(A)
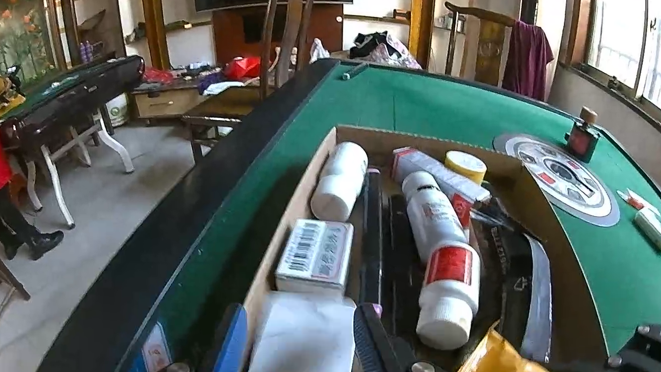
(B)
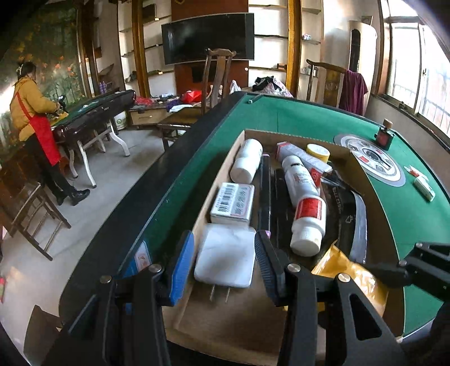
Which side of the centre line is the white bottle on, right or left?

right

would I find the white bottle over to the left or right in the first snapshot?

right

